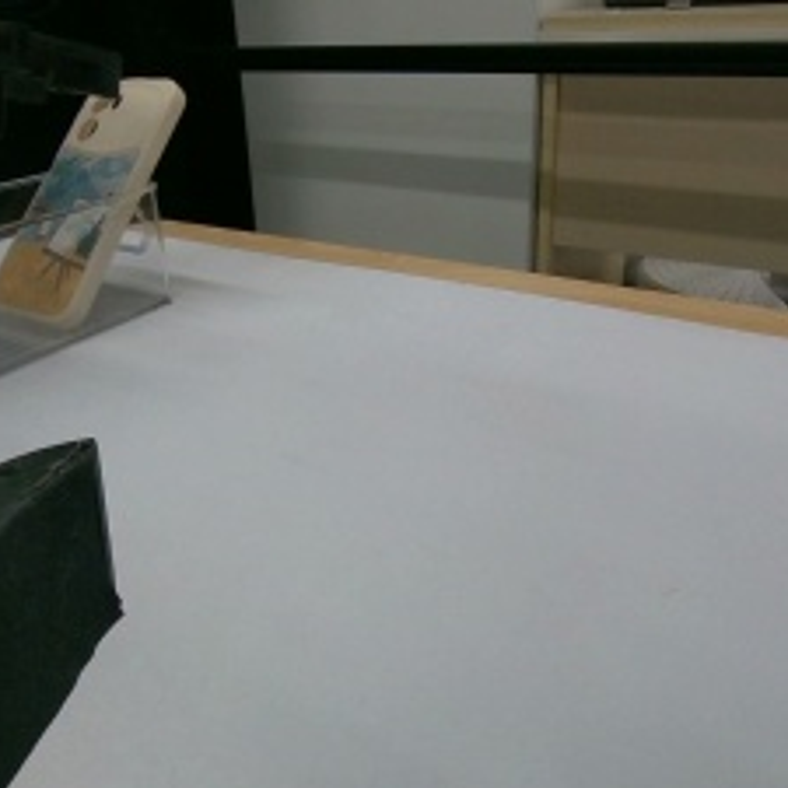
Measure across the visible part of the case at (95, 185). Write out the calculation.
Physical span ~ 16.6 cm
Endpoints: (29, 315), (151, 79)
Span in the image = sqrt((151 - 29)**2 + (315 - 79)**2) = 266 px
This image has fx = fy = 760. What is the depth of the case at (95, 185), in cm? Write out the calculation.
Distance from the camera = focal length * physical span / span in the image = 760 * 16.6 / 266 = 47.4 cm
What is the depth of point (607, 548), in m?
0.253
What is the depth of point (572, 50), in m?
1.073
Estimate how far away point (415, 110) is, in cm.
155.7
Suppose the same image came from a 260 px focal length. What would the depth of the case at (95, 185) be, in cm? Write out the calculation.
Distance from the camera = focal length * physical span / span in the image = 260 * 16.6 / 266 = 16.2 cm
